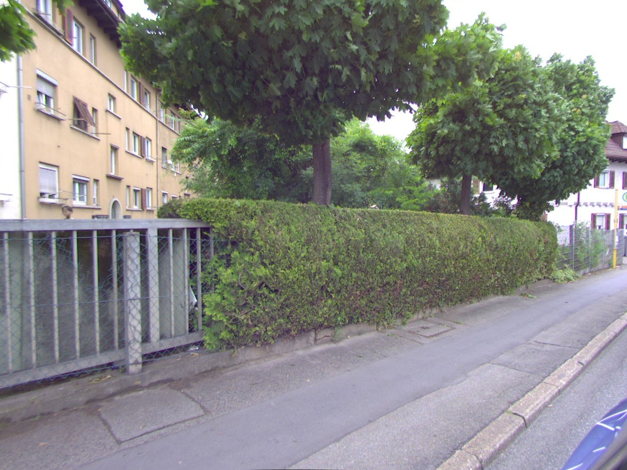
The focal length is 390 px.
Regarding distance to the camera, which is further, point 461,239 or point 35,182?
point 35,182

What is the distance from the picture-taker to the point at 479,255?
7096 millimetres

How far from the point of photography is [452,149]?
23.5 feet

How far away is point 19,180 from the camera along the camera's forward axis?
37.4 ft

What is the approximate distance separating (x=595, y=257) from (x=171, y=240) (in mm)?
16306

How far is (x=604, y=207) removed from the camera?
27638 millimetres

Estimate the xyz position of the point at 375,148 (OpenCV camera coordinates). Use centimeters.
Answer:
(201, -273, 1278)

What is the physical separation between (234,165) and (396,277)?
28.1ft

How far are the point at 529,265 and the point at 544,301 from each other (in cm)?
158

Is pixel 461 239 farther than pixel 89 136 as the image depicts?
No

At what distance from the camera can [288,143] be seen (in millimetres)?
4838

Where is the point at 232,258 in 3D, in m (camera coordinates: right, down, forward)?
(-0.78, 0.21, 3.71)

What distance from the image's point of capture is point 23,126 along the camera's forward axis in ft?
37.9

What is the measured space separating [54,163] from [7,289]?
13158mm

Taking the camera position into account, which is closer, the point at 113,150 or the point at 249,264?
the point at 249,264

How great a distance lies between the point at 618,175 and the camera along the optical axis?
27.8m

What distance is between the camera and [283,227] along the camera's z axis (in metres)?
3.99

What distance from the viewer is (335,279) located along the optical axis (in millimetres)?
4492

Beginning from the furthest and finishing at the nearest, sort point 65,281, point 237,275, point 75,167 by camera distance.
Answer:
point 75,167, point 237,275, point 65,281

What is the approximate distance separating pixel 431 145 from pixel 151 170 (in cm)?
2093

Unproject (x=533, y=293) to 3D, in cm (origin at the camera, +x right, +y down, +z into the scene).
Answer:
(470, 121, 855)

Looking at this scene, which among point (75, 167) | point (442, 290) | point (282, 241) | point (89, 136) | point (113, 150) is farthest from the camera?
point (113, 150)

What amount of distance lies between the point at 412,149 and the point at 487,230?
232 centimetres
